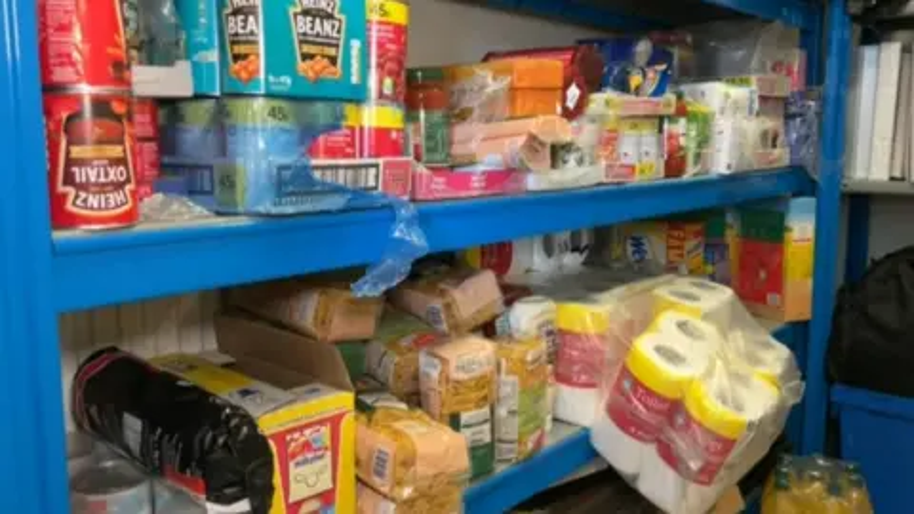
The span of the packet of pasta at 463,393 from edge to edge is 0.08 m.
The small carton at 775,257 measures 0.13 m across.
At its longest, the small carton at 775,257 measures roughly 0.20 m.
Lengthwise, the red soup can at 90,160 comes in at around 0.12 m.
